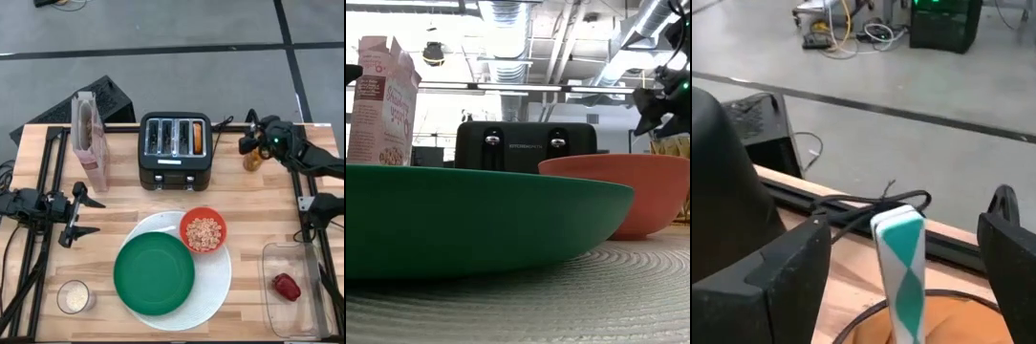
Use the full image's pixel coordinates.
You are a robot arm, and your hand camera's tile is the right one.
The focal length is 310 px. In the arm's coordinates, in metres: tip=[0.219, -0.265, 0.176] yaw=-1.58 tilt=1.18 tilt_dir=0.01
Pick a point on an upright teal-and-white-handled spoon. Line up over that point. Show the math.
Upright teal-and-white-handled spoon: at (898, 260)
Where the gripper would land: (905, 226)
Error right in the image ≈ -0.003 m
Error up in the image ≈ -0.010 m
Image right, in the arm's axes = (cos(yaw), sin(yaw)) = (cos(-1.58), sin(-1.58)) = (-0.009, -1.000)
Image up, in the arm's axes = (-sin(yaw), cos(yaw)) = (1.000, -0.009)
Move = error right * image right + error up * image up = -0.003 * (-0.009, -1.000) + (-0.010) * (1.000, -0.009) = (-0.010, 0.003) m
Target = tip + move = (0.219, -0.265) + (-0.010, 0.003) = (0.209, -0.262) m
Length of the move = sqrt((-0.010)^2 + 0.003^2) = 0.010 m
Lined up to begin with (within 0.02 m)? 0.010 < 0.02, so yes
